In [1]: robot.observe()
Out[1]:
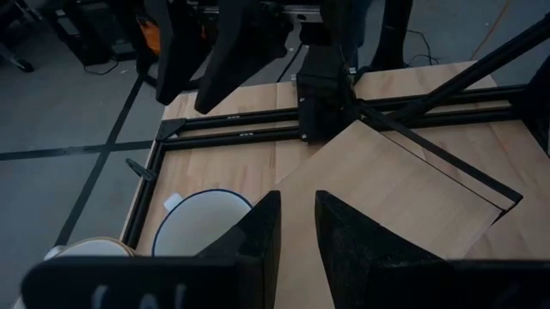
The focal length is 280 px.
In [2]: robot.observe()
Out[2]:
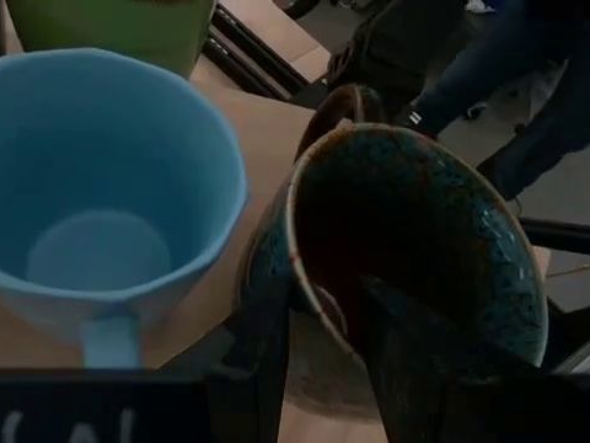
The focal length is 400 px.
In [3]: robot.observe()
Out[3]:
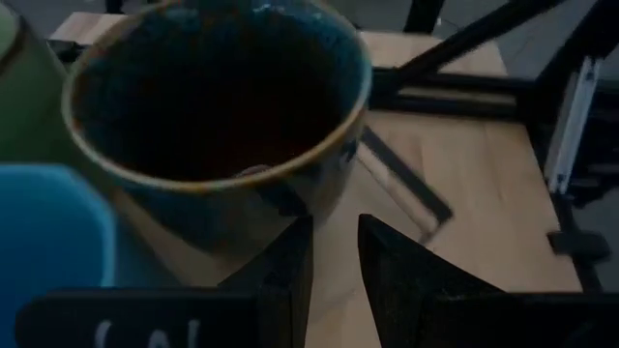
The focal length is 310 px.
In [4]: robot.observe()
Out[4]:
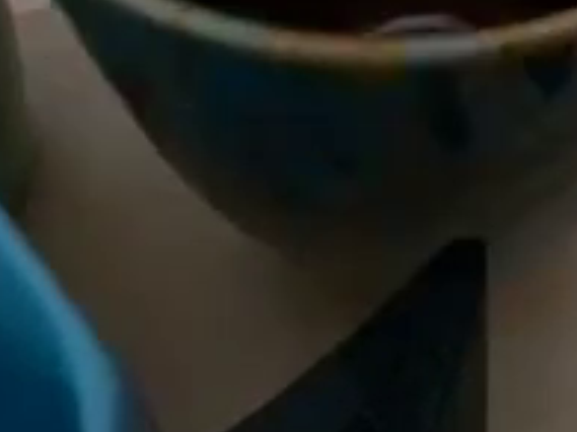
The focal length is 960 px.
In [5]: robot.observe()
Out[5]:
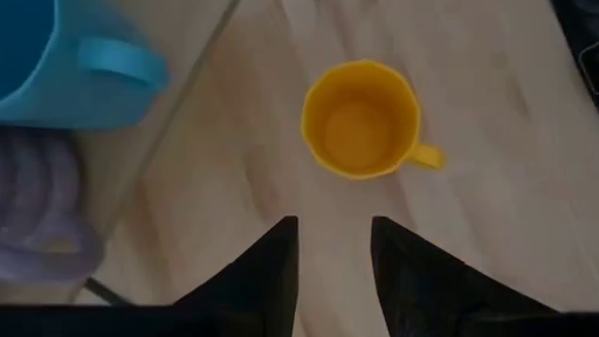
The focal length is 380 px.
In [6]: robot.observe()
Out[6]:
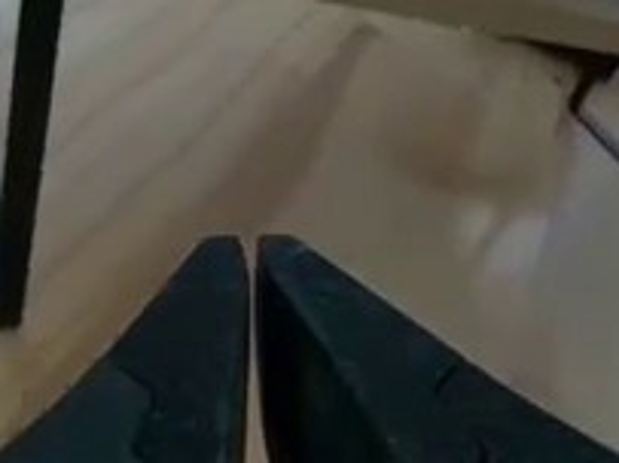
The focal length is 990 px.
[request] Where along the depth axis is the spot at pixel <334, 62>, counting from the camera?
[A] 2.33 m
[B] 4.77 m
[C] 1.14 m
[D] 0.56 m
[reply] D
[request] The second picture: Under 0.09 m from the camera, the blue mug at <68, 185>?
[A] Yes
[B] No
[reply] B
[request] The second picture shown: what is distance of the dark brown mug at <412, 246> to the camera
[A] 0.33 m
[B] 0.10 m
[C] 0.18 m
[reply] C
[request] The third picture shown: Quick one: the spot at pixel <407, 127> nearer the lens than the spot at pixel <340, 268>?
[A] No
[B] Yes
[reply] A
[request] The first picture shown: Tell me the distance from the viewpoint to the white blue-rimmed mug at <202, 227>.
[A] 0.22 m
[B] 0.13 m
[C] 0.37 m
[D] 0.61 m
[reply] A
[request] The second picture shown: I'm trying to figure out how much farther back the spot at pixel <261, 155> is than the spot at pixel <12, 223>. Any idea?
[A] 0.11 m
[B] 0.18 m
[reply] A
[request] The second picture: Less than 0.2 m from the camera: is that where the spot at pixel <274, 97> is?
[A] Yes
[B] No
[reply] B
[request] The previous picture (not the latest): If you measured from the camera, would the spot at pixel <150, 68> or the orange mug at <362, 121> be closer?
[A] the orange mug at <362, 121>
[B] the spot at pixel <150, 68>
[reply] B
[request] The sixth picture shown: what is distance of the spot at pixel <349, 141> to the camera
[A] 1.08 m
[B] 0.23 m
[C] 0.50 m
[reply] C
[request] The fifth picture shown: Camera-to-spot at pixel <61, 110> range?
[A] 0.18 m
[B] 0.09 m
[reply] A
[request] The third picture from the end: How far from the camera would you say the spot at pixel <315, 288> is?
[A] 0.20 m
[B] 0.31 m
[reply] A
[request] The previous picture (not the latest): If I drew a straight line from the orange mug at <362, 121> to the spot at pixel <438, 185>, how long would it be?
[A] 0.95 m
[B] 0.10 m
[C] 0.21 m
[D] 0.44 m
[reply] B
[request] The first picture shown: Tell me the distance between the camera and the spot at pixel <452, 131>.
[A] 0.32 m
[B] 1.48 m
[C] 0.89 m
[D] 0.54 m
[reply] D
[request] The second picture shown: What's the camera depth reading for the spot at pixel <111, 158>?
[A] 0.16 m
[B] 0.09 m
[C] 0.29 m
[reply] A
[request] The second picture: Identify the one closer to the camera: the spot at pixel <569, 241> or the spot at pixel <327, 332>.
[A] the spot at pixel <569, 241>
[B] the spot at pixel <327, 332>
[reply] B
